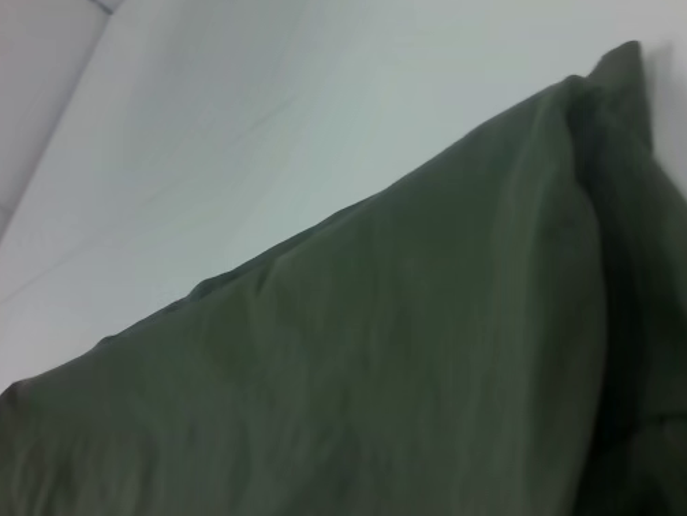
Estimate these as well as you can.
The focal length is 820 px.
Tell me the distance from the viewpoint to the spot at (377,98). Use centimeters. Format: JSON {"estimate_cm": 47.2}
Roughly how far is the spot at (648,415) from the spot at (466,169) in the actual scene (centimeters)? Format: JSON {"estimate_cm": 13.7}
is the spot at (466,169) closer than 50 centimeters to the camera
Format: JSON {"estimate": true}
